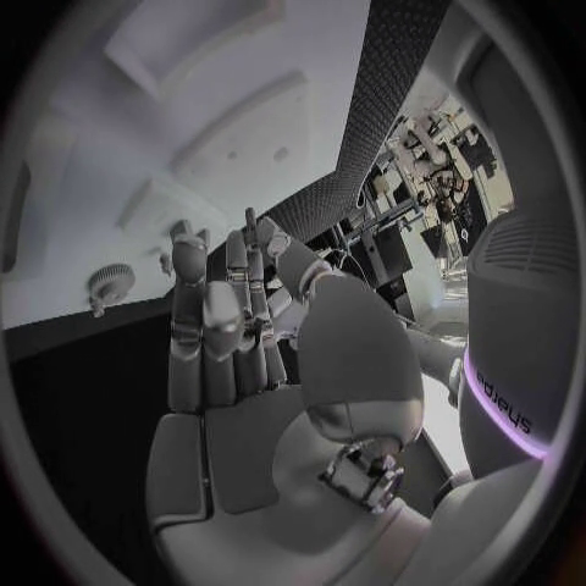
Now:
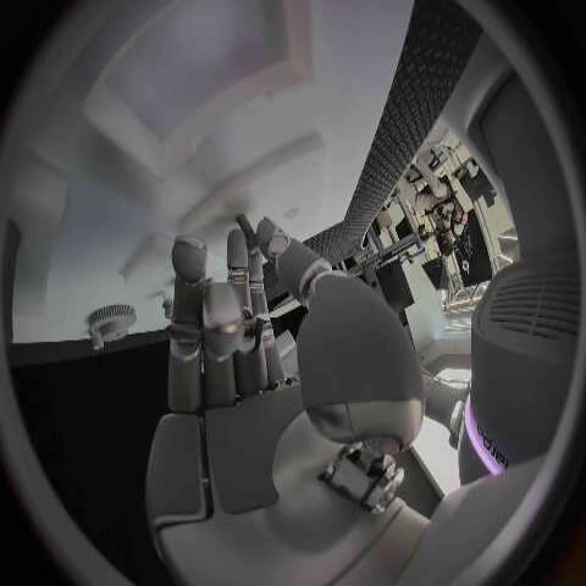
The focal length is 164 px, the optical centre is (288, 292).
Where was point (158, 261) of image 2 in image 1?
[154, 208]
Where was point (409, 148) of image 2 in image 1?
[396, 93]
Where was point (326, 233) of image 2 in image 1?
[319, 185]
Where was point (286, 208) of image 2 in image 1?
[275, 147]
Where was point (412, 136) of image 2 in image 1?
[396, 80]
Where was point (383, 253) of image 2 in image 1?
[381, 218]
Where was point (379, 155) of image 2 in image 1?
[364, 98]
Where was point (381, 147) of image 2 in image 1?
[366, 89]
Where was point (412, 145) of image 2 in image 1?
[398, 91]
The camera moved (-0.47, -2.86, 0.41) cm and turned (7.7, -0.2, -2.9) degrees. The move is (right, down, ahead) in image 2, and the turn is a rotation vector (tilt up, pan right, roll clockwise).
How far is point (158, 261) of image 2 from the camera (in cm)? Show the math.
Same point in image 1: (154, 208)
Lens distortion: too large to triangulate
Depth ≈ 11.1 cm
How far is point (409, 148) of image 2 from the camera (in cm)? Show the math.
Same point in image 1: (396, 93)
Lens distortion: too large to triangulate
Depth ≈ 13.3 cm
